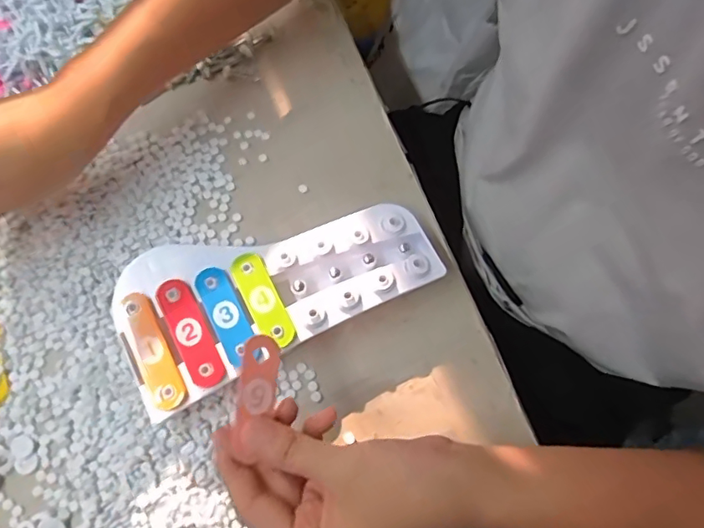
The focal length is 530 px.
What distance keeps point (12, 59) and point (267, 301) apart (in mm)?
319

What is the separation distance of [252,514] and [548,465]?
170mm

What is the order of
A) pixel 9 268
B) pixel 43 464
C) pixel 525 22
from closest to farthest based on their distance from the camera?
pixel 525 22 < pixel 43 464 < pixel 9 268

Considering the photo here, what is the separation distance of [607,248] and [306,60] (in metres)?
0.298

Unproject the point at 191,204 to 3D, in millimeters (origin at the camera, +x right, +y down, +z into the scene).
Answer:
(-130, -48, 432)

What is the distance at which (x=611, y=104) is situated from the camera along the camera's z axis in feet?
1.025

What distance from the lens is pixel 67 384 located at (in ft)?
1.283

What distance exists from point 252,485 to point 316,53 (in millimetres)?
368

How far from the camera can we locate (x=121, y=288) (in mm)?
381

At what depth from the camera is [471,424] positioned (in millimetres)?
382

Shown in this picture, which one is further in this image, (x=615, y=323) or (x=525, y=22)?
(x=615, y=323)

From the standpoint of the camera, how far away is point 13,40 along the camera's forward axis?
1.522ft

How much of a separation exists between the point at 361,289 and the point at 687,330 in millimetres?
206

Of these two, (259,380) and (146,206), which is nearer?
(259,380)

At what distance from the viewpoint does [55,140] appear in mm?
340

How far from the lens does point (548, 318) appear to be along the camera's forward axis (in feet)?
1.397

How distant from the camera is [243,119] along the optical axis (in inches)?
17.94

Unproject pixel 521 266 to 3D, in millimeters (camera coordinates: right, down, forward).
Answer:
(135, 2, 424)

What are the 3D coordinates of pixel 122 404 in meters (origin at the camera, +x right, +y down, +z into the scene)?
(-0.166, 0.102, 0.385)

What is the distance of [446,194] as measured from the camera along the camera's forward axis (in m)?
0.532

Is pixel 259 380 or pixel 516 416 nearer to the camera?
pixel 259 380

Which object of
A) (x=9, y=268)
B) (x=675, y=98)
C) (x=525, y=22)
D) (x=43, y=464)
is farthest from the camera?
(x=9, y=268)

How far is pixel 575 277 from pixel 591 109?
124 millimetres
